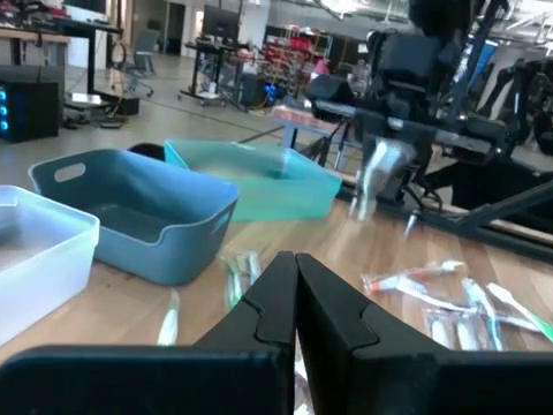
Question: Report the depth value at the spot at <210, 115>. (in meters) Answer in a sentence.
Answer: The spot at <210, 115> sits 5.210 meters from the camera.

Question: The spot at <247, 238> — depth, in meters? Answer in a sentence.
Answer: From the viewpoint of this photo, the spot at <247, 238> is 0.512 meters away.

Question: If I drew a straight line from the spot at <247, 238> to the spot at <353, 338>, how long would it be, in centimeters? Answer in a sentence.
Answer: The actual distance between the spot at <247, 238> and the spot at <353, 338> is close to 45.5 centimeters.

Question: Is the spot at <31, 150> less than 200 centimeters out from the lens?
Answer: No.

